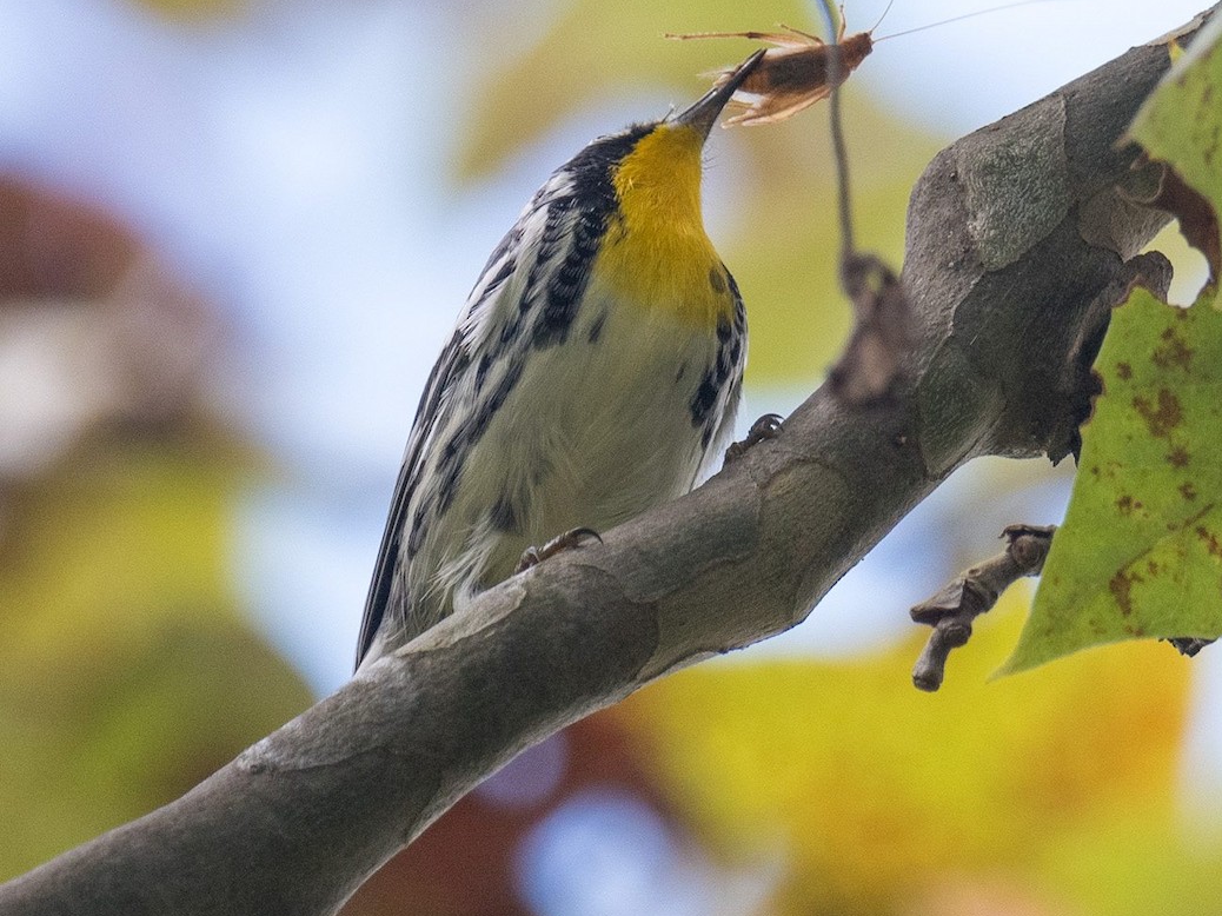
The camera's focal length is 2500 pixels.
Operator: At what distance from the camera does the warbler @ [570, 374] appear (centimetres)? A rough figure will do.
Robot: about 32cm
